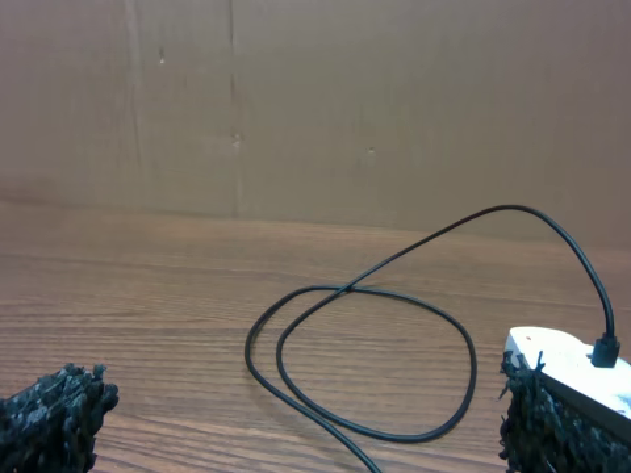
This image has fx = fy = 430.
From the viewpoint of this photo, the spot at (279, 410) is 32.2 centimeters away.
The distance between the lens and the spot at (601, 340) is 28.5 centimeters.
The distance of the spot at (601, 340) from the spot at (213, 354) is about 29.6 centimeters.
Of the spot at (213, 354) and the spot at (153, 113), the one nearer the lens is the spot at (213, 354).
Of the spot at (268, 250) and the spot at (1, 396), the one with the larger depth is the spot at (268, 250).
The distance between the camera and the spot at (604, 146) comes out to 54.9 centimeters.
